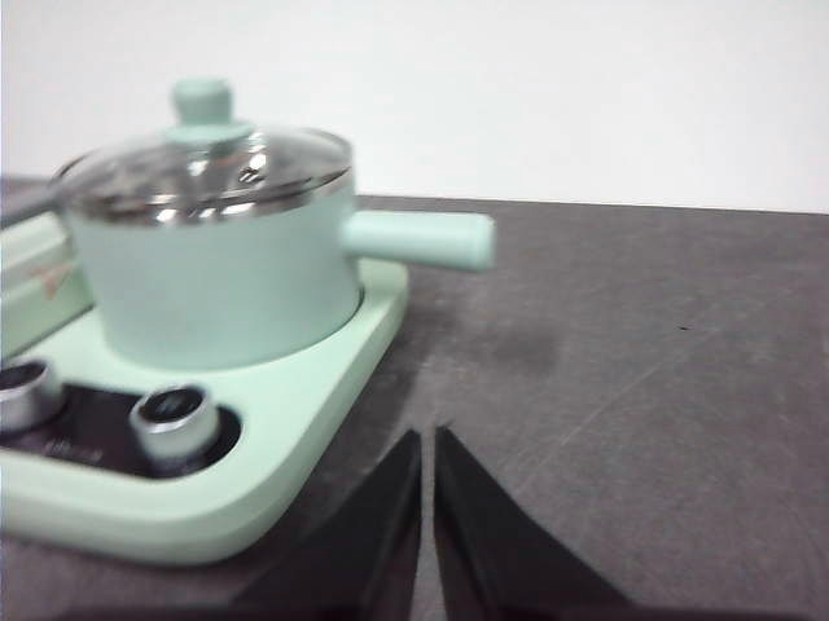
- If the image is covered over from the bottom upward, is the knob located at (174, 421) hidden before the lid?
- yes
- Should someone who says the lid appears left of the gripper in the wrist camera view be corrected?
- no
